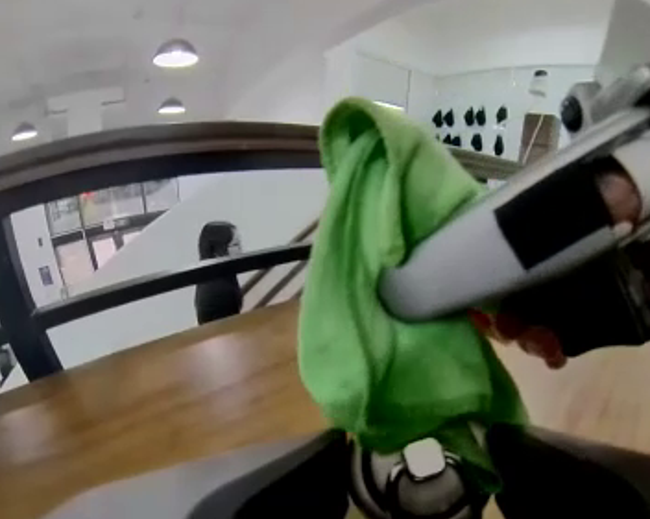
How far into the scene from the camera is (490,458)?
0.066 meters

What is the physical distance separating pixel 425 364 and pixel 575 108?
150 millimetres

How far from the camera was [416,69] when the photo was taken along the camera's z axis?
3282 mm

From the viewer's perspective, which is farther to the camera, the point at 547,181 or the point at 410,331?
the point at 410,331

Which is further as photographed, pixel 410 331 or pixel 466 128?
pixel 466 128

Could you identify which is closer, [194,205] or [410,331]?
[410,331]

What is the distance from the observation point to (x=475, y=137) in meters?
3.072

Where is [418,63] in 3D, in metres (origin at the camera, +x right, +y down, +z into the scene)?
(1.065, -2.671, 3.223)

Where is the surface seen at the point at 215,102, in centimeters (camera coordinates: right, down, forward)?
(-222.0, -298.3, 519.5)

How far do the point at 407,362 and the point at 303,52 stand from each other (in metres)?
3.902

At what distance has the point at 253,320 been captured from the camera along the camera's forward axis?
0.425 meters

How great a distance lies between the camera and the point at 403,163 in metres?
0.096

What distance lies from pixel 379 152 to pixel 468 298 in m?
0.067

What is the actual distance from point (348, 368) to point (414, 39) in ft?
13.954

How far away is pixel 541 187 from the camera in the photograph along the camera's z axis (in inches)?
2.86

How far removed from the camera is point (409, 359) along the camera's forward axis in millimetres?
102

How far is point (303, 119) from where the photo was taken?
136.11 inches
